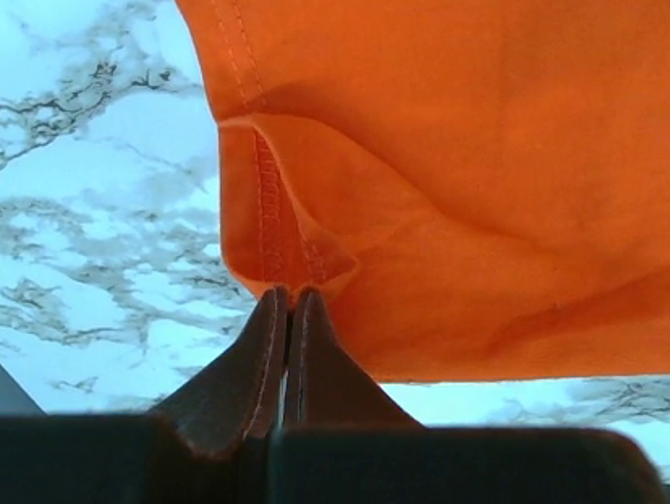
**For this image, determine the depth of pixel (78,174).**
0.233 m.

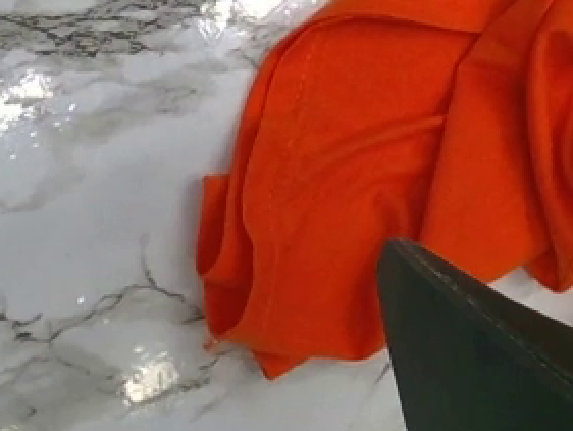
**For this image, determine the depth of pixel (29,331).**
0.272 m.

